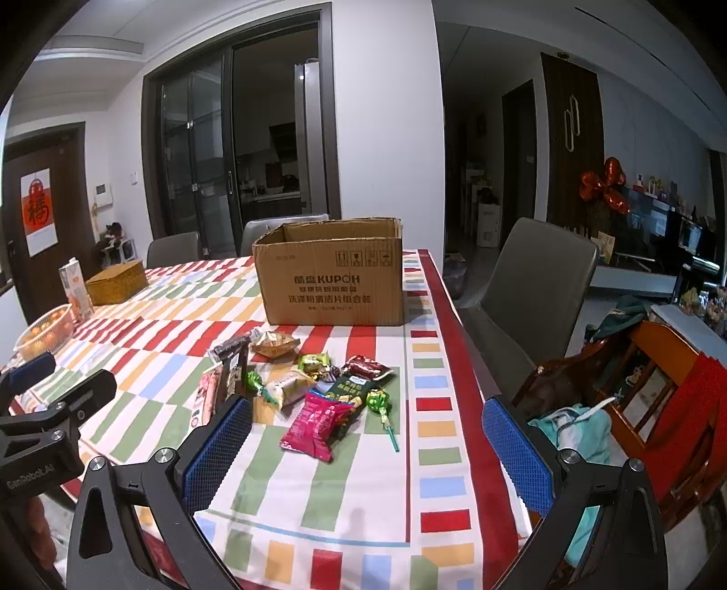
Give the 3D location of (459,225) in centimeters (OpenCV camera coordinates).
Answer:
(137.6, -130.7, 392.5)

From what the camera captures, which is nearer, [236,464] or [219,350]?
[236,464]

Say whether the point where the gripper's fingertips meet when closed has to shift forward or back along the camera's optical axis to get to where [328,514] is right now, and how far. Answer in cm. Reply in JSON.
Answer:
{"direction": "forward", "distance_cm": 5.9}

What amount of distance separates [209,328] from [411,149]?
1.361m

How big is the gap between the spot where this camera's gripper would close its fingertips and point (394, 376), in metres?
0.227

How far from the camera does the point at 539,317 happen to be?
0.658 metres

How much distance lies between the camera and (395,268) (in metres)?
0.400

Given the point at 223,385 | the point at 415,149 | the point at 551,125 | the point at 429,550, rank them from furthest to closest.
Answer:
the point at 551,125 > the point at 415,149 > the point at 223,385 > the point at 429,550

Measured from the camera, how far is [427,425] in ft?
0.905

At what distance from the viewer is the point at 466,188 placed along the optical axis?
3580 mm

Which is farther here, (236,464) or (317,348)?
(317,348)

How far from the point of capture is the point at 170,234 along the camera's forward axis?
5.844 ft

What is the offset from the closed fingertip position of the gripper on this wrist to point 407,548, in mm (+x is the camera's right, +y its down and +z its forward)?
(29, 143, 27)

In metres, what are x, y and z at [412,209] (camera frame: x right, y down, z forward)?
(0.254, -0.578, 1.491)

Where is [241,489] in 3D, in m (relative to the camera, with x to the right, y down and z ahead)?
(-0.118, 0.165, 0.203)

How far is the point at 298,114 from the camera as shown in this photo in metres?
1.470

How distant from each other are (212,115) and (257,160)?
229.7 cm

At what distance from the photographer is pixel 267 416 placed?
0.962 ft

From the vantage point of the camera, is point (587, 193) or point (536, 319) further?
point (587, 193)

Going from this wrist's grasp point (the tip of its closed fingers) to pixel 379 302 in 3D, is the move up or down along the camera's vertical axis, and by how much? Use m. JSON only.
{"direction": "up", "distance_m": 0.051}

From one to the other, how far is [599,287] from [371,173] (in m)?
2.318

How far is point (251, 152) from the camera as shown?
3.236 m

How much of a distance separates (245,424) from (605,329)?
0.566m

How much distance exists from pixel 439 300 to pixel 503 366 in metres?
0.346

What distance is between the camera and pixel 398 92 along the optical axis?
1162 millimetres

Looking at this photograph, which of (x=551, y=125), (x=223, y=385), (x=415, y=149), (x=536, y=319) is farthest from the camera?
(x=551, y=125)

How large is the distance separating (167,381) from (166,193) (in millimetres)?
2071
